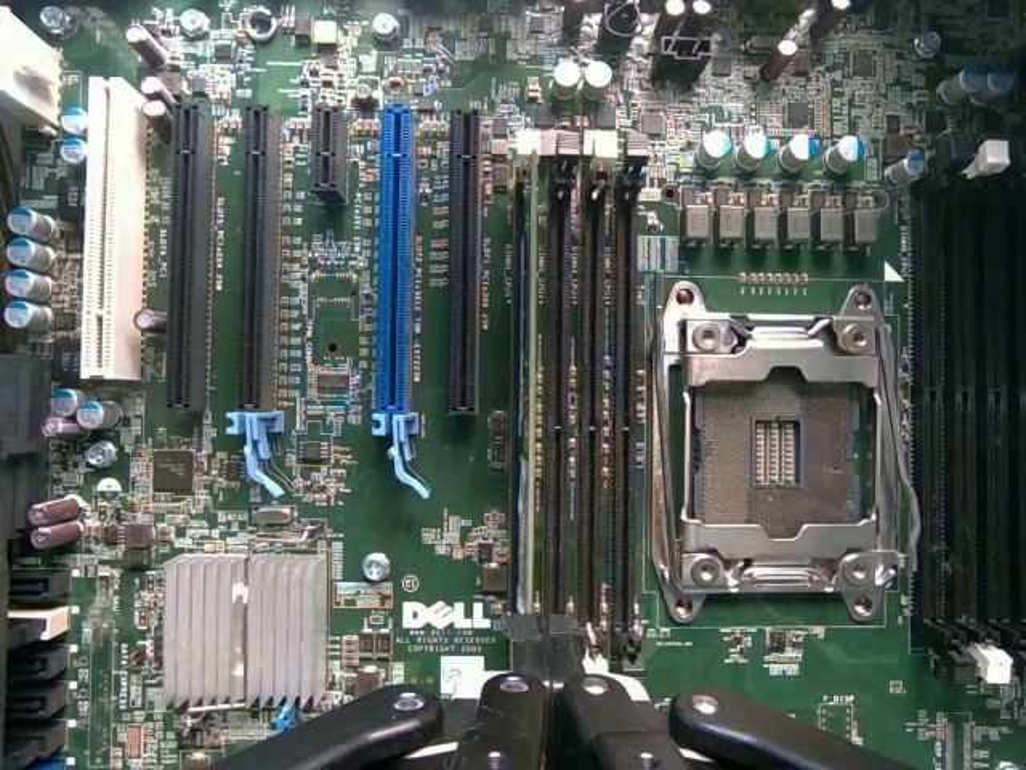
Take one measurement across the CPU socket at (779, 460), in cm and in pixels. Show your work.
True span ≈ 8.4 cm
Edge pixels: (777, 592), (782, 315)
Span in the image = √((782 - 777)² + (592 - 315)²) = 277 px
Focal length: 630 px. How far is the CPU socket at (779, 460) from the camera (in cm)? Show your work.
Depth = focal length × true span / span in the image = 630 × 8.4 / 277 = 19.1 cm
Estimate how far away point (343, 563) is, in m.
0.191
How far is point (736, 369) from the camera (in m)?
0.188
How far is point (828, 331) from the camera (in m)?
0.194
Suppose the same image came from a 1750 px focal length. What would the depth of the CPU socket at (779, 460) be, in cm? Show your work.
Depth = focal length × true span / span in the image = 1750 × 8.4 / 277 = 53.1 cm
